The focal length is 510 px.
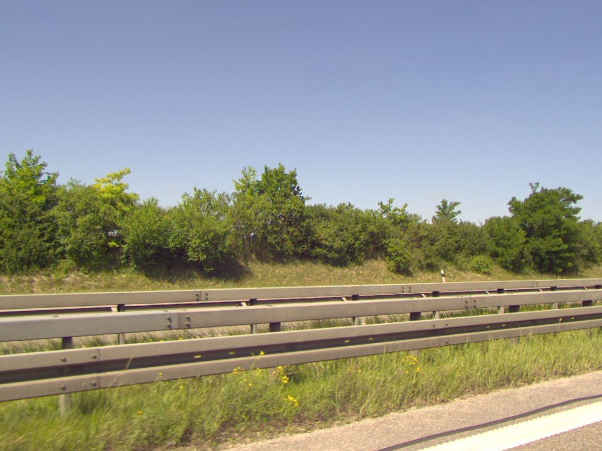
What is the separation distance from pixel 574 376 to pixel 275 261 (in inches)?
1249

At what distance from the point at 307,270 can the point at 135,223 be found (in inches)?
547

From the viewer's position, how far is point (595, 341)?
7.33 m

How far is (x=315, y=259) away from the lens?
40084 mm

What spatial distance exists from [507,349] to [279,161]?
3576 cm

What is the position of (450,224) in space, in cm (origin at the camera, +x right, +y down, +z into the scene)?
(1427, -4, 5020)

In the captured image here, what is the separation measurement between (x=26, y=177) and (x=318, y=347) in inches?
1171

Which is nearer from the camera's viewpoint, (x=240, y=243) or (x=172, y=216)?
(x=172, y=216)

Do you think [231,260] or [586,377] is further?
[231,260]

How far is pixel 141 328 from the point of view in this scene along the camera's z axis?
13.7ft

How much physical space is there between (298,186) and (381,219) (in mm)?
7957

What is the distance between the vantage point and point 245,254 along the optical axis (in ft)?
121

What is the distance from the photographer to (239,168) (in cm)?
3928

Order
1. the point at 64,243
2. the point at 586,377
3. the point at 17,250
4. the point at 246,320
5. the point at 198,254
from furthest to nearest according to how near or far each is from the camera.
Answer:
the point at 198,254
the point at 64,243
the point at 17,250
the point at 586,377
the point at 246,320

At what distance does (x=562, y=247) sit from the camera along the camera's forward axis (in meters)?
55.5

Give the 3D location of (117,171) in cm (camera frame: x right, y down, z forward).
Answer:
(-1239, -348, 3341)

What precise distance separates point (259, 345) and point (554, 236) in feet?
181

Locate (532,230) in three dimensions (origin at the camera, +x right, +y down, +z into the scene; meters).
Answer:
(24.07, 0.53, 55.27)

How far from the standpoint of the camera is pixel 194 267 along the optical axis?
1305 inches

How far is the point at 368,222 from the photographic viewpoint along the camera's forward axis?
44.8 metres

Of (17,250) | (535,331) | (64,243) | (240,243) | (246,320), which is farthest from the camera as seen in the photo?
(240,243)

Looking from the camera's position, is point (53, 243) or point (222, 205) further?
point (222, 205)

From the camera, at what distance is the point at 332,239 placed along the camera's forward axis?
40.5 meters
